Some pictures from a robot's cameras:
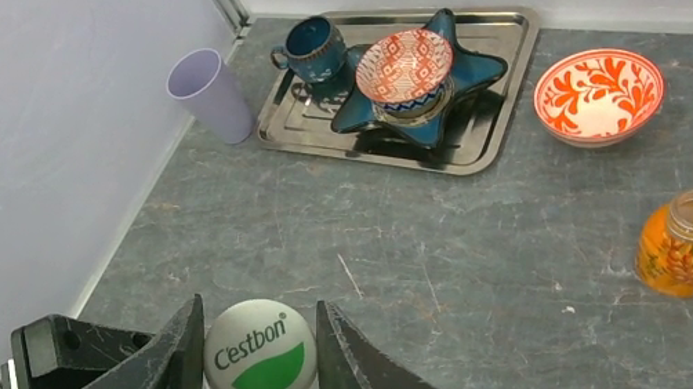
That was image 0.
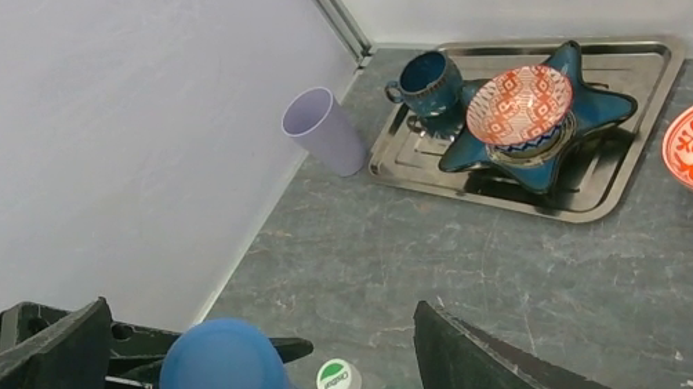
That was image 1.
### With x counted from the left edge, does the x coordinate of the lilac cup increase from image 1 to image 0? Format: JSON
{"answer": "no"}

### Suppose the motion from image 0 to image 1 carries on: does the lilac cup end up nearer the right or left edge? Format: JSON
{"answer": "right"}

